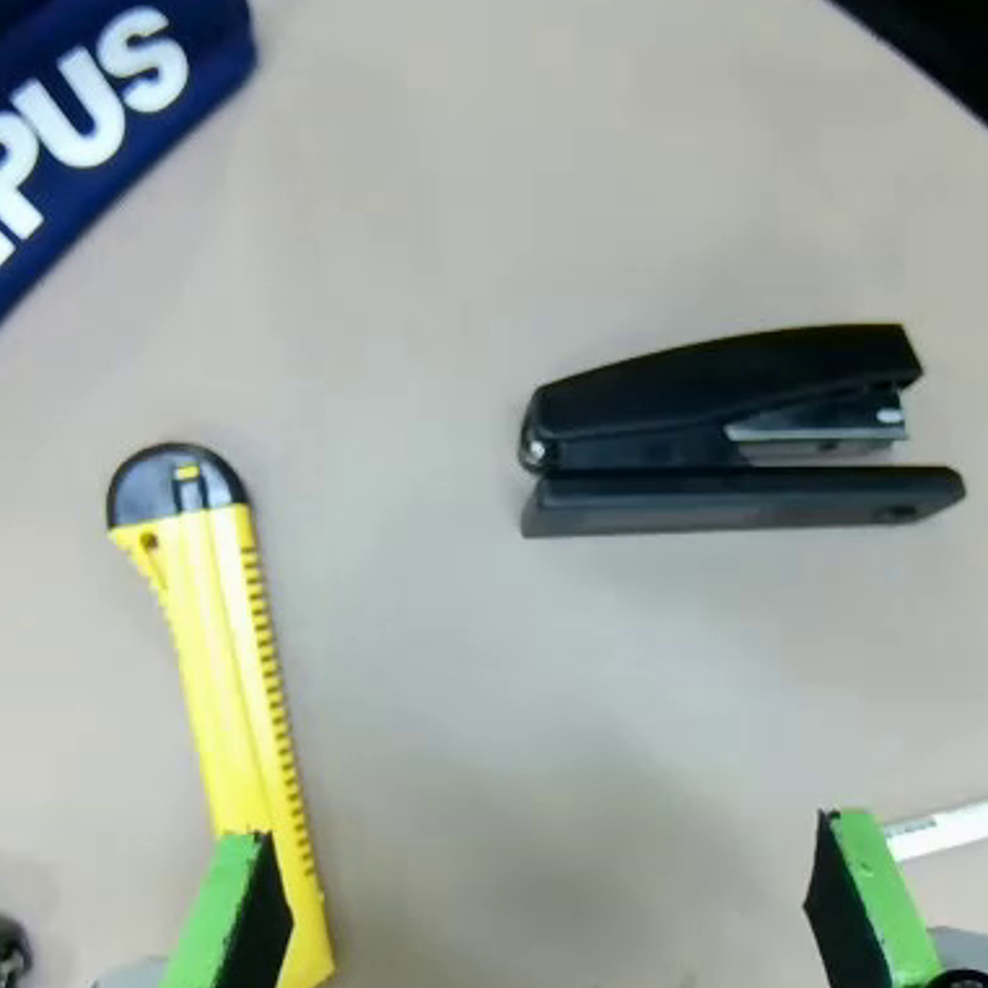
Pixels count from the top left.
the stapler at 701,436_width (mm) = 51
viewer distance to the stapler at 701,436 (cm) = 23.7
